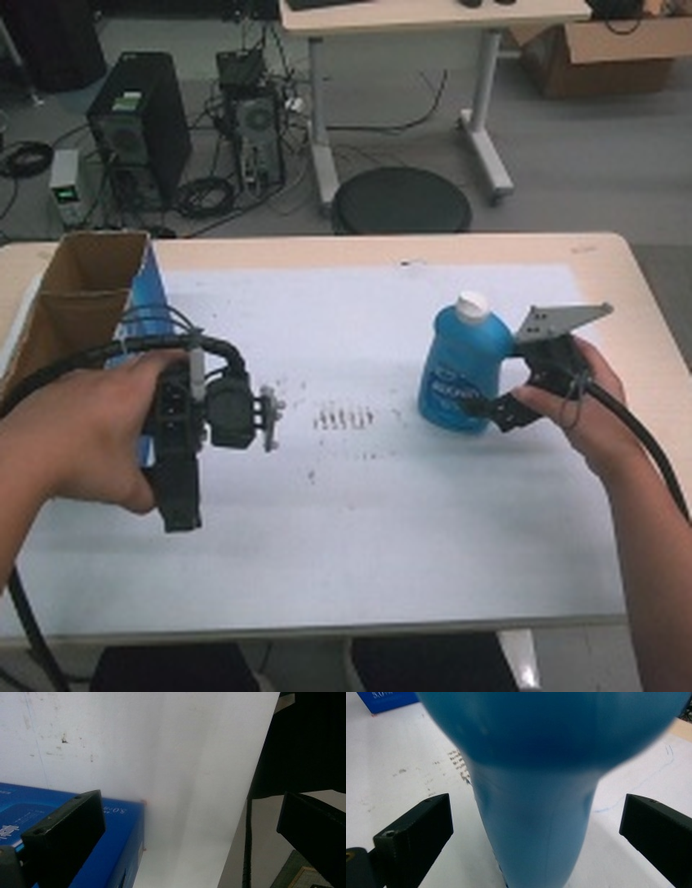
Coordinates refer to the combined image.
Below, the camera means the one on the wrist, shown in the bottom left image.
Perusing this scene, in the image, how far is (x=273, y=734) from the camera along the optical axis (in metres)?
0.351

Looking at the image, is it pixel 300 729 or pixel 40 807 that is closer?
pixel 40 807

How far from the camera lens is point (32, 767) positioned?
0.847ft

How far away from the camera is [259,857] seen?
1124 mm

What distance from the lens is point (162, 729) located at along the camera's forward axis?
0.719 ft

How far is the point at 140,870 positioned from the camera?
0.335 m

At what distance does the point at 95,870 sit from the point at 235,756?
200 mm

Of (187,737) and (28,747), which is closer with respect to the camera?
(187,737)

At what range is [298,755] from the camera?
330mm

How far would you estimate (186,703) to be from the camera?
0.670 feet

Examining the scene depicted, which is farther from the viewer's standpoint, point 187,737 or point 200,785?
point 200,785

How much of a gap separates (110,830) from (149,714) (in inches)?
5.71

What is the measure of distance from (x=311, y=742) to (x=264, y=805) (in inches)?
27.42

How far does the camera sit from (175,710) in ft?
0.685

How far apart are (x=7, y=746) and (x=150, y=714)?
0.209m

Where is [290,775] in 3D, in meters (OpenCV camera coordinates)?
(0.230, -0.028, 0.344)

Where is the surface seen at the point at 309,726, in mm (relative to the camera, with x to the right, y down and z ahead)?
(250, -116, 321)
